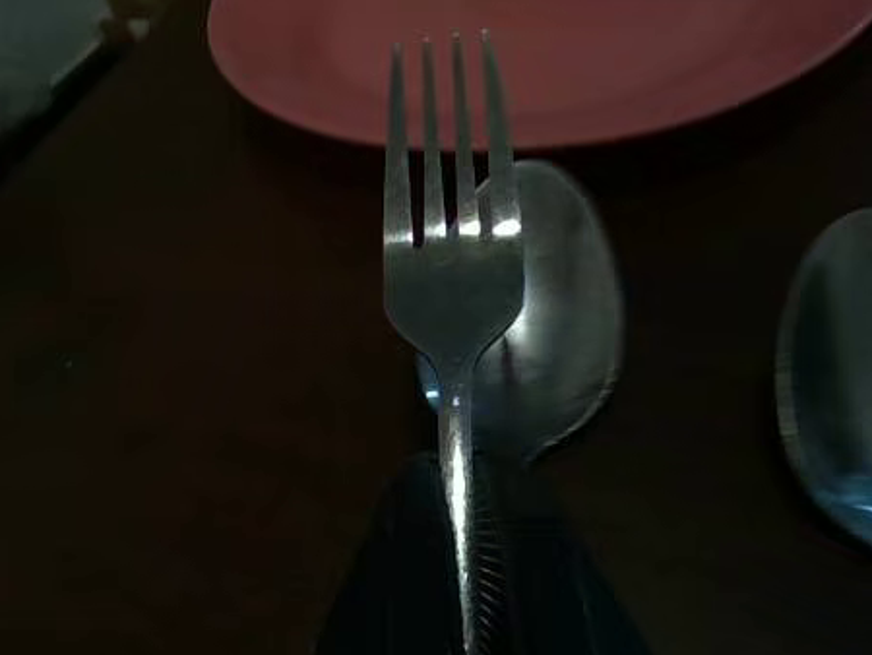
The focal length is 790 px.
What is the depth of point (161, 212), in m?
0.21
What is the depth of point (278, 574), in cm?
13.7
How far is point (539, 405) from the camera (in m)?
0.12
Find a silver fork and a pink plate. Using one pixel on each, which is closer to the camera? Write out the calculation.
Silver fork: pixel (454, 285), depth ≈ 12.6 cm
Pink plate: pixel (683, 24), depth ≈ 21.8 cm
Comparison: 12.6 < 21.8
Closer: silver fork
